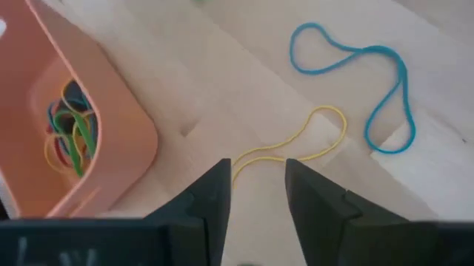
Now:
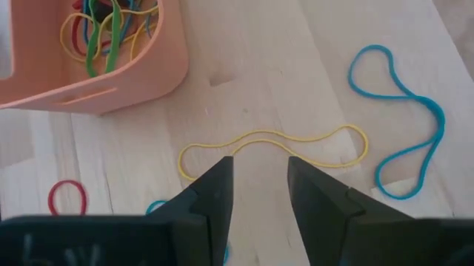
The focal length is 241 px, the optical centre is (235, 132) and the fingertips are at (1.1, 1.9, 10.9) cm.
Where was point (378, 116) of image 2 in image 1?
[339, 85]
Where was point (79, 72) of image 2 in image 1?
[75, 182]
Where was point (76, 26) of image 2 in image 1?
[56, 145]
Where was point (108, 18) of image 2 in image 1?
[75, 127]
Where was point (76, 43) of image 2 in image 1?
[64, 159]
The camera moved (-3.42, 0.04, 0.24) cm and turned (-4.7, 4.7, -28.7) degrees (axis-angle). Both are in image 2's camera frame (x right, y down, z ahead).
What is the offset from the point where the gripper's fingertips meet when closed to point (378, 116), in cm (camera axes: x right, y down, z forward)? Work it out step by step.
Match in image 1: (339, 85)
Lens distortion: small
Corrected for the turn = (339, 85) rotated by (4.7, -4.7, 28.7) degrees = (332, 117)
Disparity in x = 332 - 378 = -46 px
Pixels from centre = 332 - 235 = 97 px
Depth = (focal length × move right - pixels from centre × move ahead) / disparity = (241 × (-3.42) - 97 × 0.24) / (-46) = (-824.22 - 23.28) / (-46) = -847.5 / (-46) = 18.4 cm
Right of the camera = (x - centre x) × depth / focal length = (378 - 235) × 18.4 / 241 = 10.9 cm
Down from the camera = (y - centre y) × depth / focal length = (116 - 132) × 18.4 / 241 = -1.2 cm
Offset = (right, down, depth) - fingertips = (10.9, -1.2, 18.4) - (1.1, 1.9, 10.9) = (9.8, -3.1, 7.5) cm
Would the fingertips close on that exact spot? no
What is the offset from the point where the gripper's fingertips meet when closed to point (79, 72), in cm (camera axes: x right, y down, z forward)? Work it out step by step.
Match in image 1: (75, 182)
Lens distortion: small
Corrected for the turn = (75, 182) rotated by (4.7, -4.7, 28.7) degrees = (46, 72)
Disparity in x = 46 - 79 = -33 px
Pixels from centre = 46 - 235 = -189 px
Depth = (focal length × move right - pixels from centre × move ahead) / disparity = (241 × (-3.42) - (-189) × 0.24) / (-33) = (-824.22 - (-45.36)) / (-33) = -778.86 / (-33) = 23.6 cm
Right of the camera ≈ -15.5 cm
Down from the camera ≈ -6.0 cm
Offset = (right, down, depth) - fingertips = (-15.5, -6.0, 23.6) - (1.1, 1.9, 10.9) = (-16.6, -7.9, 12.7) cm
Would the fingertips close on that exact spot? no
